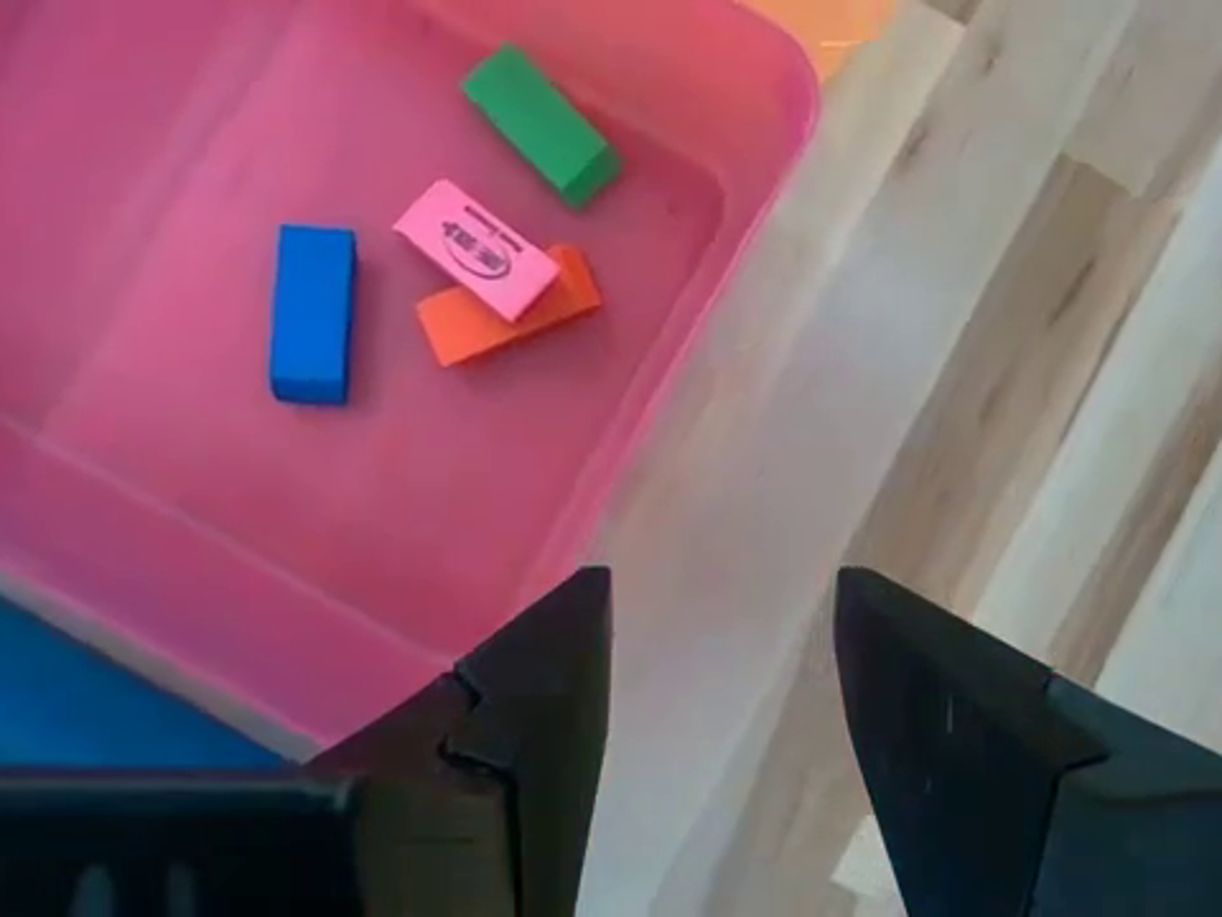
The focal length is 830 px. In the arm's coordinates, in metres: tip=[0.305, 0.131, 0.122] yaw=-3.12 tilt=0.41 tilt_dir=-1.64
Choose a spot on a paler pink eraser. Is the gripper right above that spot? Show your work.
Paler pink eraser: at (479, 250)
Where the gripper would land: (680, 560)
Offset right in the image ~ -0.056 m
Offset up in the image ~ 0.086 m
Image right, in the arm's axes = (cos(yaw), sin(yaw)) = (cos(-3.12), sin(-3.12)) = (-1.000, -0.022)
Image up, in the arm's axes = (-sin(yaw), cos(yaw)) = (0.022, -1.000)
Move = offset right * image right + offset up * image up = -0.056 * (-1.000, -0.022) + 0.086 * (0.022, -1.000) = (0.058, -0.085) m
Goal = tip + move = (0.305, 0.131) + (0.058, -0.085) = (0.363, 0.046) m
Distance to move = sqrt(0.058**2 + (-0.085)**2) = 0.103 m
Lined up (within 0.02 m)? 0.103 >= 0.02, so no
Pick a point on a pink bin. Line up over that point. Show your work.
Pink bin: at (281, 548)
Where the gripper would land: (680, 560)
Offset right in the image ~ -0.116 m
Offset up in the image ~ 0.004 m
Image right, in the arm's axes = (cos(yaw), sin(yaw)) = (cos(-3.12), sin(-3.12)) = (-1.000, -0.022)
Image up, in the arm's axes = (-sin(yaw), cos(yaw)) = (0.022, -1.000)
Move = offset right * image right + offset up * image up = -0.116 * (-1.000, -0.022) + 0.004 * (0.022, -1.000) = (0.116, -0.001) m
Goal = tip + move = (0.305, 0.131) + (0.116, -0.001) = (0.421, 0.130) m
Distance to move = sqrt(0.116**2 + (-0.001)**2) = 0.116 m
Lined up before moving (within 0.02 m)? 0.116 >= 0.02, so no
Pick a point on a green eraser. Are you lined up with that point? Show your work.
Green eraser: at (558, 141)
Where the gripper would land: (680, 560)
Offset right in the image ~ -0.035 m
Offset up in the image ~ 0.121 m
Image right, in the arm's axes = (cos(yaw), sin(yaw)) = (cos(-3.12), sin(-3.12)) = (-1.000, -0.022)
Image up, in the arm's axes = (-sin(yaw), cos(yaw)) = (0.022, -1.000)
Move = offset right * image right + offset up * image up = -0.035 * (-1.000, -0.022) + 0.121 * (0.022, -1.000) = (0.038, -0.120) m
Goal = tip + move = (0.305, 0.131) + (0.038, -0.120) = (0.343, 0.011) m
Distance to move = sqrt(0.038**2 + (-0.120)**2) = 0.126 m
Lined up (within 0.02 m)? 0.126 >= 0.02, so no
